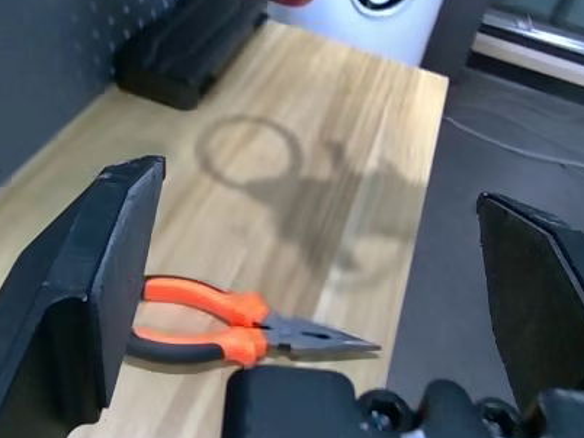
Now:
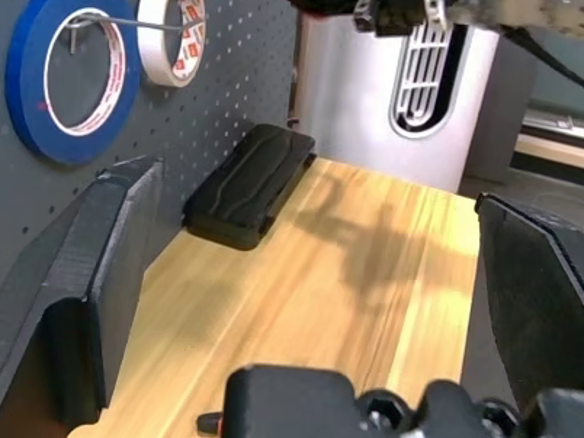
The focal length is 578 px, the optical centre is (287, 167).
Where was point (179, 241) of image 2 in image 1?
[107, 98]
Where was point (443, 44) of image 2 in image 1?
out of view
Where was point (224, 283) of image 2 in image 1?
[158, 142]
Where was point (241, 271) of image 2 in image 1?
[178, 131]
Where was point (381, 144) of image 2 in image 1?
[340, 18]
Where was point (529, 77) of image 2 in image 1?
out of view
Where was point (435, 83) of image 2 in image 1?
out of view
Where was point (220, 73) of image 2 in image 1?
out of view
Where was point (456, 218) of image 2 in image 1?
[418, 89]
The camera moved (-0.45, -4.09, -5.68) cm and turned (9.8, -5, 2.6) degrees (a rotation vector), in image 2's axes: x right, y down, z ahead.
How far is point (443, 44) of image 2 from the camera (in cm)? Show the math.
In image 1: out of view, so can't triangulate
Estimated depth: about 96.6 cm
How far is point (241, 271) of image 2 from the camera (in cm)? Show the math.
In image 1: (178, 131)
Lens distortion: small
Corrected for the turn = (178, 131) rotated by (-9.8, 5, -2.6) degrees = (230, 234)
Disparity in y = 234 - 271 = -37 px
Pixels from centre = 234 - 167 = 67 px
Depth = (focal length * move down - pixels from centre * move ahead) / disparity = (578 * (-4.09) - 67 * (-5.68)) / (-37) = (-2364.02 - (-380.56)) / (-37) = -1983.46 / (-37) = 53.6 cm
